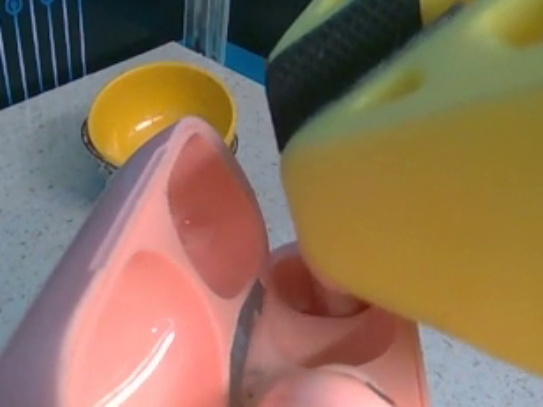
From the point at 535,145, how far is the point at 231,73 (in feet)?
2.42

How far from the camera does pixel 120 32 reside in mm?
758

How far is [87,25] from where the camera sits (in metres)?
0.71

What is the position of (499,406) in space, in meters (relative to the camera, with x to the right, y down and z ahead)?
(0.157, 0.139, 0.450)

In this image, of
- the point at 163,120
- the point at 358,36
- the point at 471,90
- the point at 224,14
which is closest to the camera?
the point at 471,90

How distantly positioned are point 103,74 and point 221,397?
703mm

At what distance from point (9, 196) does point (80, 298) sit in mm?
543

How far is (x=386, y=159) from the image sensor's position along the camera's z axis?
57 millimetres

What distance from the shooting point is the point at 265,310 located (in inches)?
3.14

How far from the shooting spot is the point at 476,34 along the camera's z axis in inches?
2.22

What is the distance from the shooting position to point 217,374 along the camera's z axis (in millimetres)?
66

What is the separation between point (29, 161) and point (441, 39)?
0.58 meters

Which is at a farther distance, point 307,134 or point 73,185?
point 73,185

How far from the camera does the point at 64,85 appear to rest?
719 millimetres

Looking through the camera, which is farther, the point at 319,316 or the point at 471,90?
the point at 319,316

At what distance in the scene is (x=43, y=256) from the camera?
1.682 ft

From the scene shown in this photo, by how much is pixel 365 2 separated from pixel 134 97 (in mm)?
504

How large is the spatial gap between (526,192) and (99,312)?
34 millimetres

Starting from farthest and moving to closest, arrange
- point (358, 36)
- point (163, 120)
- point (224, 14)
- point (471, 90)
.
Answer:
1. point (224, 14)
2. point (163, 120)
3. point (358, 36)
4. point (471, 90)

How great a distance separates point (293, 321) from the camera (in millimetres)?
79

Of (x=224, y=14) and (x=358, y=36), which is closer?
(x=358, y=36)

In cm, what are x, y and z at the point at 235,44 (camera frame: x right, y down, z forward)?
(-4.2, -18.8, 85.2)

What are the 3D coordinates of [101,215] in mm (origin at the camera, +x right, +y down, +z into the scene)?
(-16, 1, 66)
